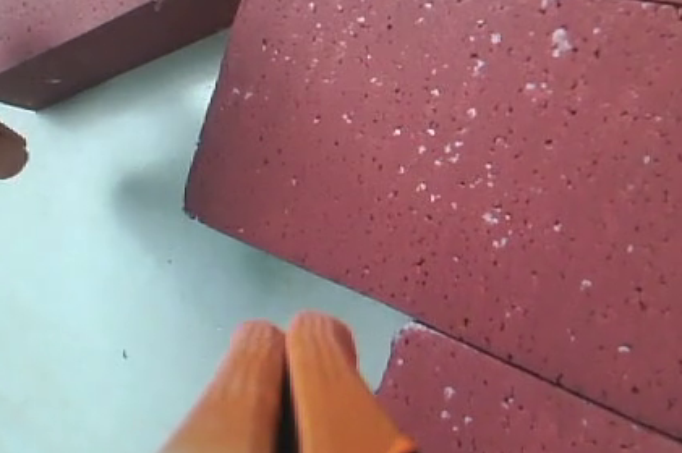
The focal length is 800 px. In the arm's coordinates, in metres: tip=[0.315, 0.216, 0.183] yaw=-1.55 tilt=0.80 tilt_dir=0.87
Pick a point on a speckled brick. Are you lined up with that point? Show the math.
Speckled brick: pixel (562, 177)
Where the gripper would land if lowered straight down: (586, 332)
Error right in the picture ≈ -0.005 m
Error up in the picture ≈ 0.047 m
Picture right, in the arm's axes = (cos(yaw), sin(yaw)) = (cos(-1.55), sin(-1.55)) = (0.021, -1.000)
Picture up, in the arm's axes = (-sin(yaw), cos(yaw)) = (1.000, 0.021)
Move = error right · picture right + error up · picture up = -0.005 · (0.021, -1.000) + 0.047 · (1.000, 0.021) = (0.047, 0.006) m
Target = tip + move = (0.315, 0.216) + (0.047, 0.006) = (0.362, 0.222) m
Distance to move = √(0.047² + 0.006²) = 0.047 m
Lined up (within 0.02 m)? 0.047 ≥ 0.02, so no
